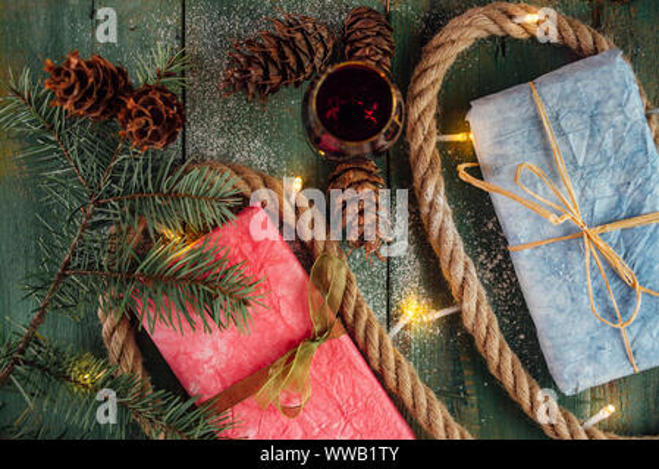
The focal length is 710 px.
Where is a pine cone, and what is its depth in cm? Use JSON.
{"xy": [279, 57], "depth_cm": 48.8}
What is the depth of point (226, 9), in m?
0.525
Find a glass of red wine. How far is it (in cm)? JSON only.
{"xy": [352, 112], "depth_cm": 46.0}
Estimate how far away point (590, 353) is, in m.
0.504
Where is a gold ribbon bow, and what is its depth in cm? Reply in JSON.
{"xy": [307, 348], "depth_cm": 48.2}
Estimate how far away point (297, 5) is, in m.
0.527
